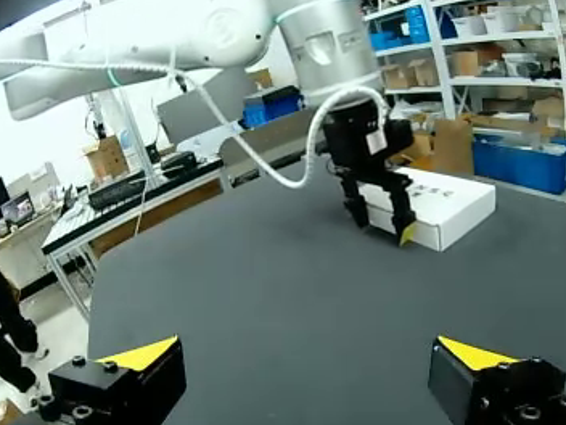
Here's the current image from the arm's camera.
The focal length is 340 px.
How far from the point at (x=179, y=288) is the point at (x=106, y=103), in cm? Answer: 164.1 cm
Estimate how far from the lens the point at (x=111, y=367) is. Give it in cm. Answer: 7.4 cm
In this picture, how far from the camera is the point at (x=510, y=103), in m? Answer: 2.525 m
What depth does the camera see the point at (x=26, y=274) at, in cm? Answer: 282.3 cm
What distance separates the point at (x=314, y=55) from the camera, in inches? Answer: 13.5 in
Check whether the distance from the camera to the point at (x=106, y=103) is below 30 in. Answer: Nope
